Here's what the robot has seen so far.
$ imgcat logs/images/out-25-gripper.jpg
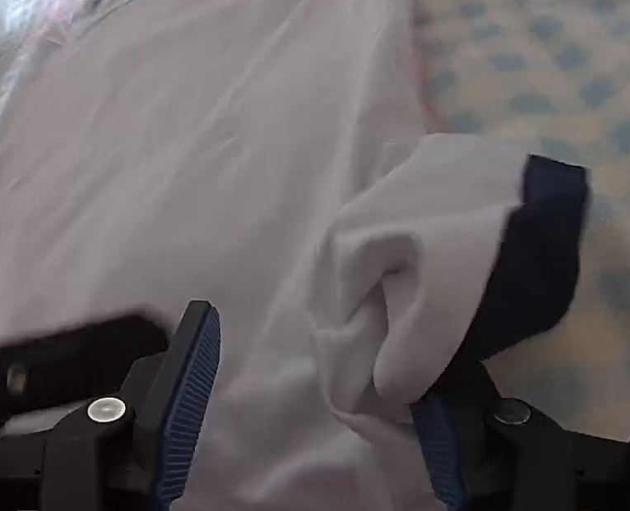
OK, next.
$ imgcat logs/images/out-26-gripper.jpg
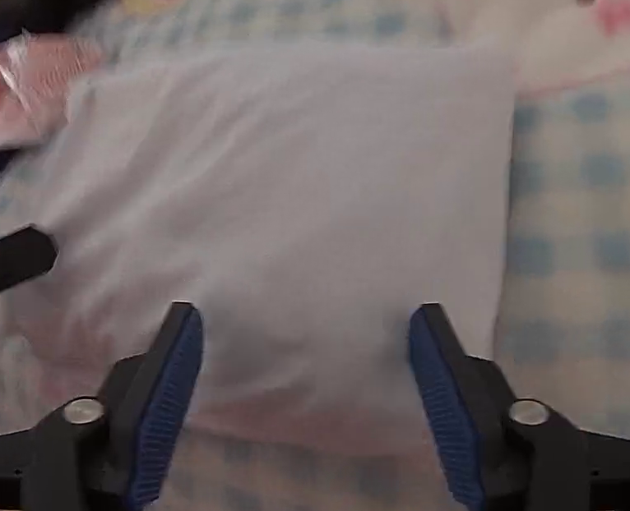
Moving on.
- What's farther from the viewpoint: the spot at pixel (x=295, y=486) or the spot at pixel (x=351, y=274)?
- the spot at pixel (x=295, y=486)
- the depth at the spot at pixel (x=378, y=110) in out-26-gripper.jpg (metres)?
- about 0.155 m
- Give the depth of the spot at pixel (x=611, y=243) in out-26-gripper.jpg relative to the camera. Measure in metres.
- about 0.147 m
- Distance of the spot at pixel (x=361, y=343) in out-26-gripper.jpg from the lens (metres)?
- about 0.131 m
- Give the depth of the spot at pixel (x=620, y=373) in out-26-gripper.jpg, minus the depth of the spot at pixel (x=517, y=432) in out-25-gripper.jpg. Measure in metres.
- 0.061 m
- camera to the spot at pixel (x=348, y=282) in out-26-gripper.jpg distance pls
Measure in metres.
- about 0.135 m
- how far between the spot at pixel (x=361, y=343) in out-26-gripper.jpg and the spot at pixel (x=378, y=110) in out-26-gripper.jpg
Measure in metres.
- about 0.074 m
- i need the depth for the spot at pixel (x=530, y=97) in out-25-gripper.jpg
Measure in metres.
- about 0.150 m
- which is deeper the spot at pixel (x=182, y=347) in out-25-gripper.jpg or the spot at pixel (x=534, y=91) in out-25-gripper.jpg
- the spot at pixel (x=534, y=91) in out-25-gripper.jpg
